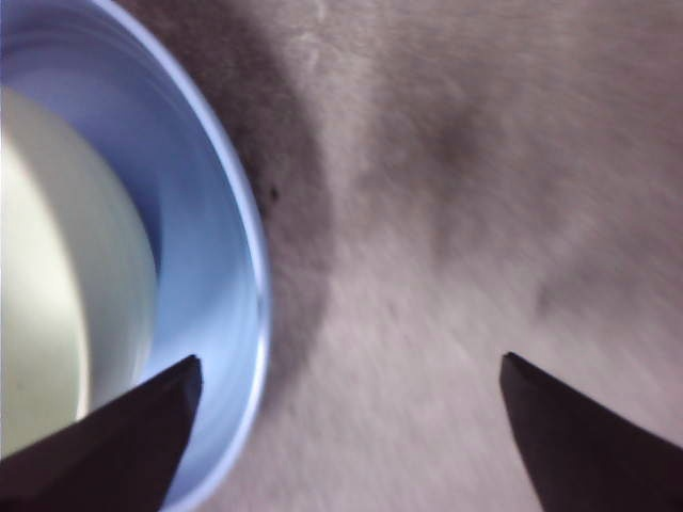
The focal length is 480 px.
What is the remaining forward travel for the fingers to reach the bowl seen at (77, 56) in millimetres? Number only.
85
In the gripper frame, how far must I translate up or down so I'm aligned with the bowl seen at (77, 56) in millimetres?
76 up
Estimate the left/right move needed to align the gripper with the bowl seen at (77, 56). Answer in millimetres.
99 to the left
